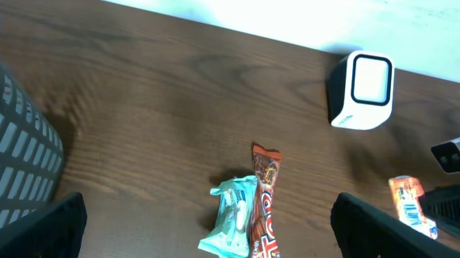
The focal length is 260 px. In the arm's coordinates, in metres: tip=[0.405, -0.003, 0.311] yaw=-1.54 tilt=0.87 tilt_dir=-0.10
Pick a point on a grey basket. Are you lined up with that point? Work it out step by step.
Grey basket: at (8, 148)
Where the gripper would land if lowered straight down: (174, 220)
Error right in the image ≈ -0.156 m
Error up in the image ≈ 0.055 m
Image right, in the arm's axes = (cos(yaw), sin(yaw)) = (cos(-1.54), sin(-1.54)) = (0.031, -1.000)
Image up, in the arm's axes = (-sin(yaw), cos(yaw)) = (1.000, 0.031)
Move = error right × image right + error up × image up = -0.156 × (0.031, -1.000) + 0.055 × (1.000, 0.031) = (0.050, 0.158) m
New position = tip + move = (0.405, -0.003) + (0.050, 0.158) = (0.455, 0.155) m
Length of the move = √(0.050² + 0.158²) = 0.166 m
Lined up (within 0.02 m)? 0.166 ≥ 0.02, so no
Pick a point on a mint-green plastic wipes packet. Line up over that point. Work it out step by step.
Mint-green plastic wipes packet: at (226, 241)
Where the gripper would land if lowered straight down: (174, 220)
Error right in the image ≈ 0.070 m
Error up in the image ≈ -0.027 m
Image right, in the arm's axes = (cos(yaw), sin(yaw)) = (cos(-1.54), sin(-1.54)) = (0.031, -1.000)
Image up, in the arm's axes = (-sin(yaw), cos(yaw)) = (1.000, 0.031)
Move = error right × image right + error up × image up = 0.070 × (0.031, -1.000) + (-0.027) × (1.000, 0.031) = (-0.025, -0.071) m
New position = tip + move = (0.405, -0.003) + (-0.025, -0.071) = (0.380, -0.074) m
Length of the move = √((-0.025)² + (-0.071)²) = 0.075 m
Already lined up (within 0.02 m)? 0.075 ≥ 0.02, so no
